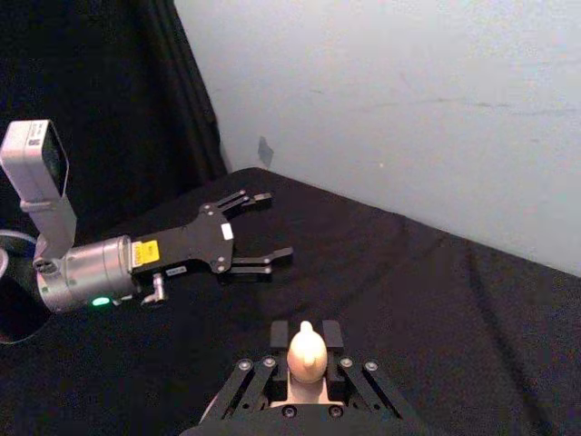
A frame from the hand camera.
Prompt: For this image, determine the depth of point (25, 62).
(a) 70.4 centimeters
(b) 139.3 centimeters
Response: (a) 70.4 centimeters

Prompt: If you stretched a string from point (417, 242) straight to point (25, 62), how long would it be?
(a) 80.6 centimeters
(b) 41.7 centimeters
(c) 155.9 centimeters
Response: (a) 80.6 centimeters

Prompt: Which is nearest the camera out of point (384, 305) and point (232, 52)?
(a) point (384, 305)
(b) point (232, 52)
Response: (a) point (384, 305)

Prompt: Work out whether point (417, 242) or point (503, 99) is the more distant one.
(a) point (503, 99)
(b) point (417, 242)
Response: (b) point (417, 242)

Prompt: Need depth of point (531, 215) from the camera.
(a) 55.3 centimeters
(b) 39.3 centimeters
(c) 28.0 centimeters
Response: (b) 39.3 centimeters

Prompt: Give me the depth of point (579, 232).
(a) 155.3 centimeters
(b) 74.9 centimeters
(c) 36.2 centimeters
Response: (c) 36.2 centimeters

